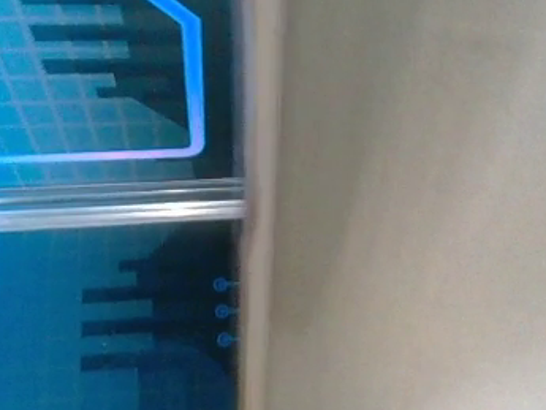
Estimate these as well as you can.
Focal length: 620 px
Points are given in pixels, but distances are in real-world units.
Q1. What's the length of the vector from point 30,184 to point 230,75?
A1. Approximately 12.4 in

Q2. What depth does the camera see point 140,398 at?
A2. Approximately 27.9 in

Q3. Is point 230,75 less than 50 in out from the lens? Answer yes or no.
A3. Yes

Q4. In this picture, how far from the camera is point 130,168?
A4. Approximately 31.1 in

